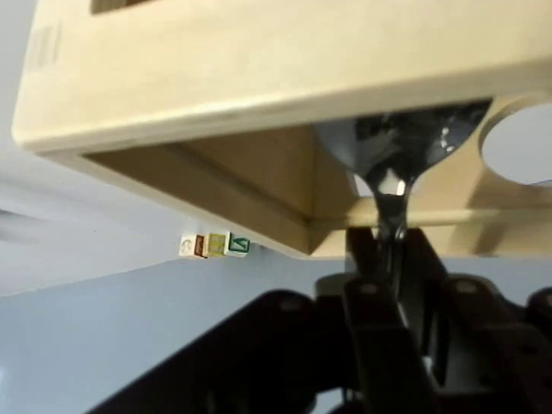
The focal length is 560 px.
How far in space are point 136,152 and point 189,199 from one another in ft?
0.078

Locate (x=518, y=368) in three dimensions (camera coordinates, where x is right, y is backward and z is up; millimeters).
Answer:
(40, -91, -27)

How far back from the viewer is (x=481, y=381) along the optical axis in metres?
0.101

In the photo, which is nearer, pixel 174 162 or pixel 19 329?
pixel 174 162

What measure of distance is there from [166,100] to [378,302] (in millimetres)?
61

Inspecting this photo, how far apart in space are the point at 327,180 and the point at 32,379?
1.174m

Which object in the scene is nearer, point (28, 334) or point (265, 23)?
point (265, 23)

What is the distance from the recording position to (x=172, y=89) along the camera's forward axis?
4.02 inches

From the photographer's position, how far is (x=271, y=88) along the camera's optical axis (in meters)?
0.090

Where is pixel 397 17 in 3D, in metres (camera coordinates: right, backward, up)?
(0.018, -0.081, 0.028)

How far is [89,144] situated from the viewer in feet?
0.381

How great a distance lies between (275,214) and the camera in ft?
0.674

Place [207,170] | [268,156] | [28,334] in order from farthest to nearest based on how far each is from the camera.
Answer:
[28,334] → [268,156] → [207,170]

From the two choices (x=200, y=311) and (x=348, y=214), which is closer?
(x=348, y=214)

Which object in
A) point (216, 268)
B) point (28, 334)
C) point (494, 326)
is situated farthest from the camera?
point (28, 334)

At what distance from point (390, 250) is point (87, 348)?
105.6cm

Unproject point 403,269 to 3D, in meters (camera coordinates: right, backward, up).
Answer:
(0.036, -0.154, -0.017)

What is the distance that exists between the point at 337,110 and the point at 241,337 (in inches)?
1.89

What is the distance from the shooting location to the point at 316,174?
9.05 inches

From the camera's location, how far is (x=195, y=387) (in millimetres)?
95

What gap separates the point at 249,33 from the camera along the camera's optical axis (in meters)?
0.095

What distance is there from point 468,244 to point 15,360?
1295 mm

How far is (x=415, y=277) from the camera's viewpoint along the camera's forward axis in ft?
0.468
